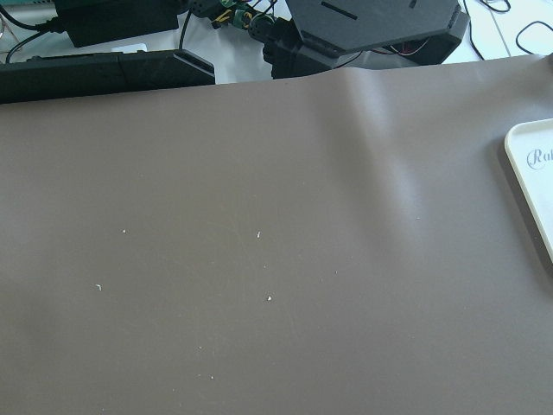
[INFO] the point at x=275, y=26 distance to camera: 22.4 in
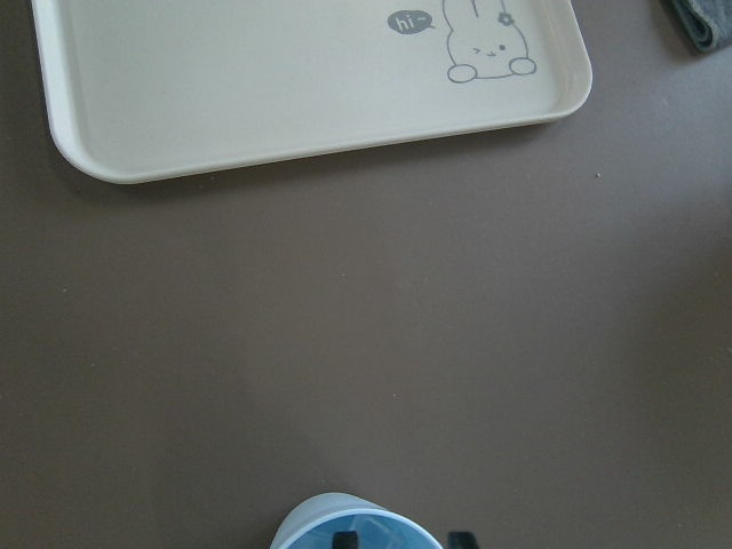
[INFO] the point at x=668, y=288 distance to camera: 12.7 in
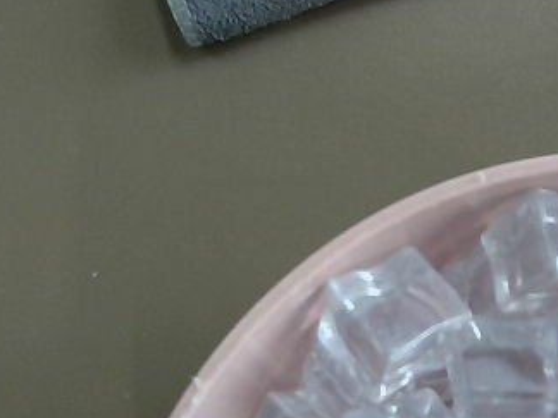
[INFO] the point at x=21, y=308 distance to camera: 10.7 in
